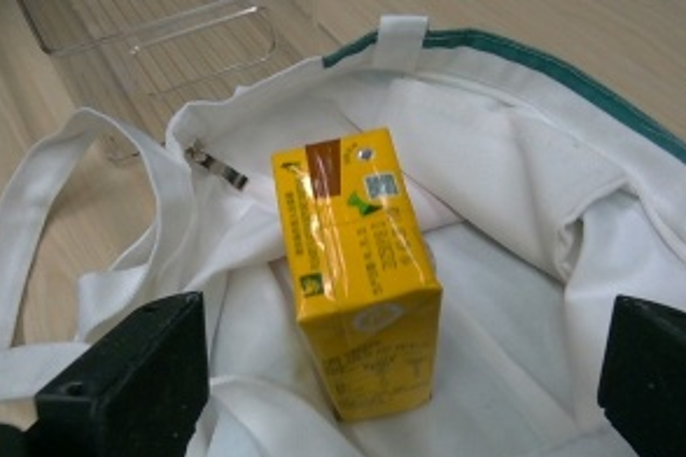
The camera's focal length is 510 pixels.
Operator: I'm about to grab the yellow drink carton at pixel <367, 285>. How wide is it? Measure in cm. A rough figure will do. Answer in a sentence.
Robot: Edge to edge, the yellow drink carton at pixel <367, 285> spans 4 cm.
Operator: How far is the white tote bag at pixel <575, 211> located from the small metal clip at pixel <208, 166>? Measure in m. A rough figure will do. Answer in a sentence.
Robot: distance from the white tote bag at pixel <575, 211> to the small metal clip at pixel <208, 166> is roughly 0.18 m
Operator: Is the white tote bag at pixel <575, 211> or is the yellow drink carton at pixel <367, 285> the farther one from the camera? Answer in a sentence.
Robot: Of the white tote bag at pixel <575, 211> and the yellow drink carton at pixel <367, 285>, the more remote from the camera is the white tote bag.
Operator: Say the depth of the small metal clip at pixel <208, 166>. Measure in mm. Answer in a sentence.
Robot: Looking through the camera, the small metal clip at pixel <208, 166> is about 273 mm away.
